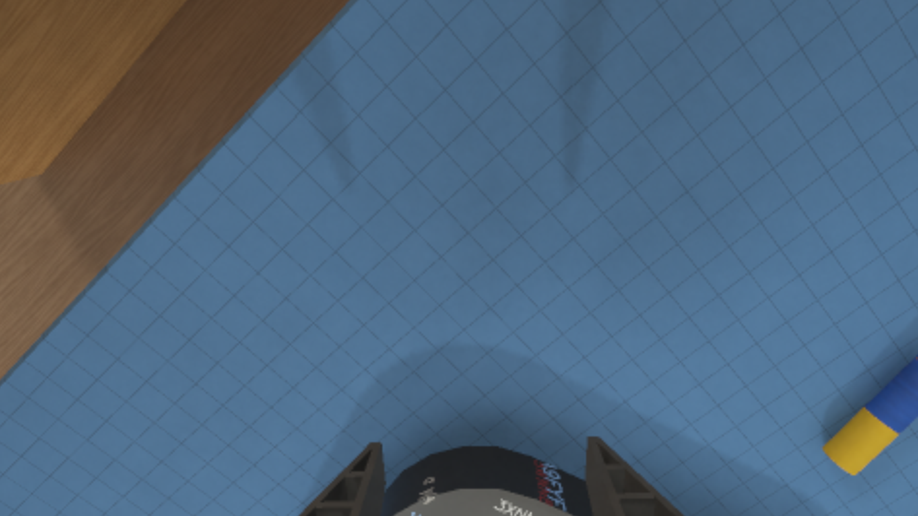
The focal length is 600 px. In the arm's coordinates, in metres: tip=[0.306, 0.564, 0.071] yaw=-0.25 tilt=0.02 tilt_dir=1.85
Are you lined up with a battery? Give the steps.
Battery: at (889, 412)
Where the gripper would land: (484, 387)
Gap right in the picture ≈ 0.145 m
Gap up in the picture ≈ -0.007 m
Picture right, in the arm's axes = (cos(yaw), sin(yaw)) = (cos(-0.25), sin(-0.25)) = (0.969, -0.247)
Picture up, in the arm's axes = (-sin(yaw), cos(yaw)) = (0.247, 0.969)
Move = gap right × picture right + gap up × picture up = 0.145 × (0.969, -0.247) + (-0.007) × (0.247, 0.969) = (0.139, -0.043) m
Goal = tip + move = (0.306, 0.564) + (0.139, -0.043) = (0.445, 0.521) m
Distance to move = √(0.139² + (-0.043)²) = 0.145 m
Lined up (within 0.02 m)? 0.145 ≥ 0.02, so no
